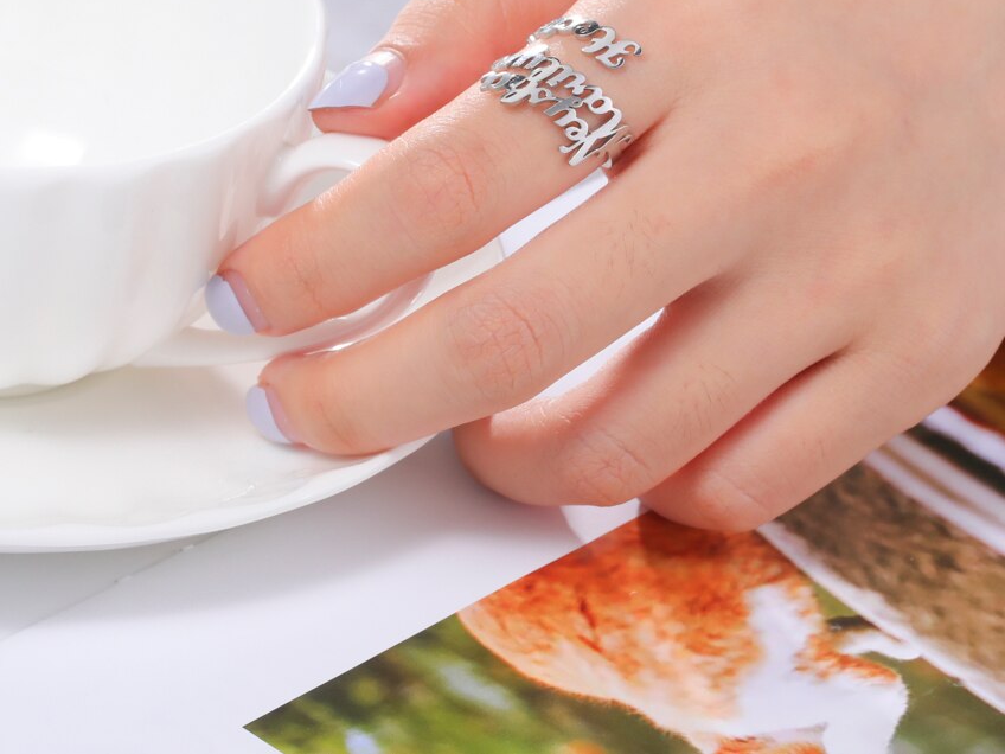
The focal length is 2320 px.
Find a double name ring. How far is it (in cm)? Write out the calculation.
Pixel: (568, 87)
Edge pixels: (526, 40), (625, 146)
Span in the image = sqrt((625 - 526)**2 + (146 - 40)**2) = 145 px
Actual span ~ 1.9 cm
Depth = focal length * actual span / span in the image = 2320 * 1.9 / 145 = 30.4 cm
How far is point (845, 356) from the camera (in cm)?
32.0
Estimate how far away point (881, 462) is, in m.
0.331
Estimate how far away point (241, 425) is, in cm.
30.5
